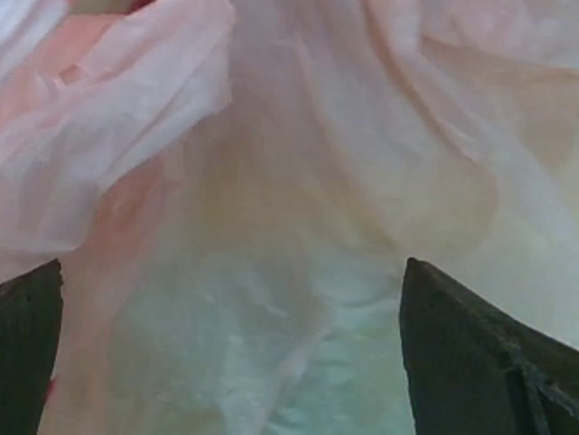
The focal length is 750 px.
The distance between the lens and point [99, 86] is 12.1 centimetres.
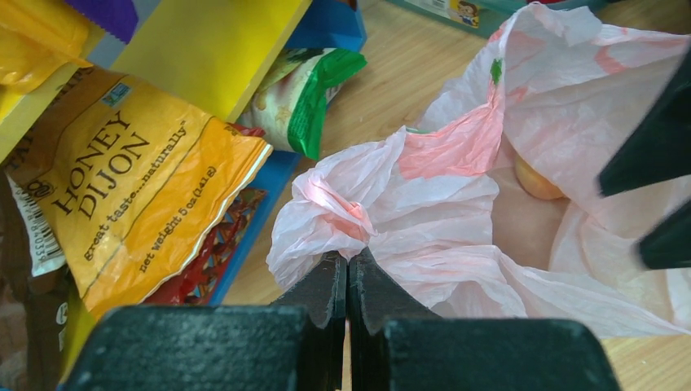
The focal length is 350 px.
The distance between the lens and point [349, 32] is 50.5 centimetres.
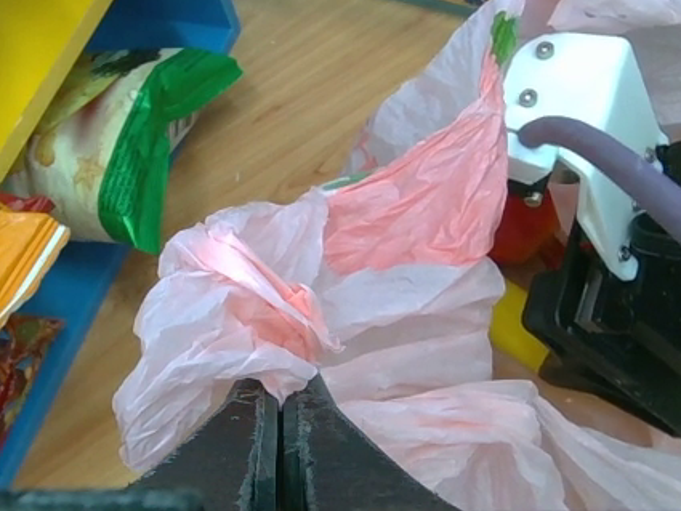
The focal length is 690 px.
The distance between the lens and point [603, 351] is 25.0 centimetres.
